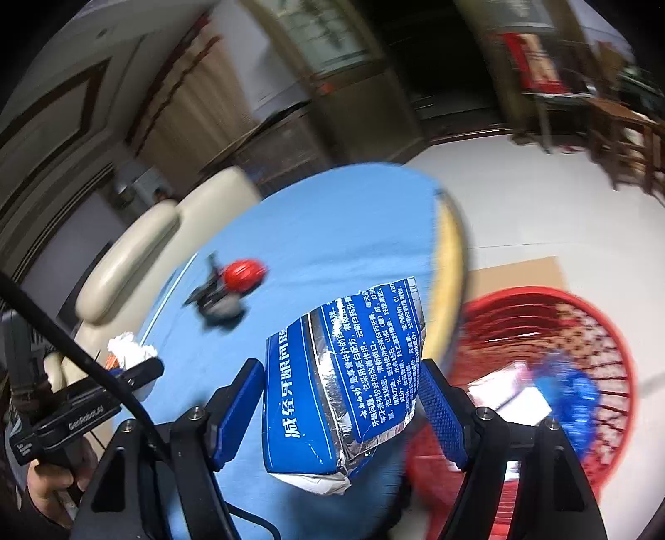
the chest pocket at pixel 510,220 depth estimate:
Not visible.
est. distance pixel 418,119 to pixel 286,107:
1.16 metres.
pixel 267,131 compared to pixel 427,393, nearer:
Pixel 427,393.
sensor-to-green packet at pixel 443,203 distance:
Not in this picture.
